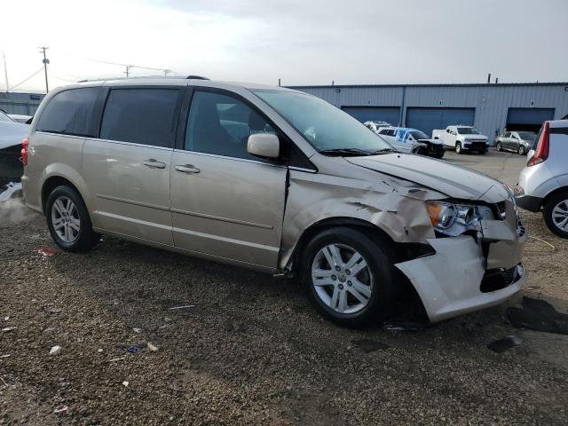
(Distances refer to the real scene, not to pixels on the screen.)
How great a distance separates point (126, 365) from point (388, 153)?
2640 millimetres

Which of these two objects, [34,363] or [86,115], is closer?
[34,363]

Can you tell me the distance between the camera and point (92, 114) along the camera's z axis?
15.2 ft

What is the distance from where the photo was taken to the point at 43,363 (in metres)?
2.88

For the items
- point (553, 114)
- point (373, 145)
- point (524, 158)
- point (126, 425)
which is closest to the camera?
point (126, 425)

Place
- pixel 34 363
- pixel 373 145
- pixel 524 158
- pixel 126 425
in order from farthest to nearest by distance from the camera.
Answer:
pixel 524 158
pixel 373 145
pixel 34 363
pixel 126 425

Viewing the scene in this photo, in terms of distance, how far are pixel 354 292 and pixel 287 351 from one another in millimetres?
640

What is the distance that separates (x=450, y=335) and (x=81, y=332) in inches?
105

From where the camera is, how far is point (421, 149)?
23.5m

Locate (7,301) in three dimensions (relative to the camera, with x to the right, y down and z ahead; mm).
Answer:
(-2295, 733, 3809)

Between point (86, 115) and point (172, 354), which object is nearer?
point (172, 354)

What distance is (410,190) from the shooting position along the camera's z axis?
3082mm

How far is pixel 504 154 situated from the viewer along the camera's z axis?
29.7 m

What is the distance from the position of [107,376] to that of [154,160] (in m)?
1.94

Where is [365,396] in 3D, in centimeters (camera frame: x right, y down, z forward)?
(46, 104, 260)

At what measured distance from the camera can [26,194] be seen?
17.3 feet

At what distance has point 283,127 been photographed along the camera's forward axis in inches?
140

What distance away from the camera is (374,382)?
2746 millimetres

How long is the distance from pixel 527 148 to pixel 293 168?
29.4m

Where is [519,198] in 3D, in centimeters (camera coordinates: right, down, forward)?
(327, -20, 636)

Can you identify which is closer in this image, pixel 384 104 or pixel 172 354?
pixel 172 354

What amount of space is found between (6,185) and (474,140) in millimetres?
27653

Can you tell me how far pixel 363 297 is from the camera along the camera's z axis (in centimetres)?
327
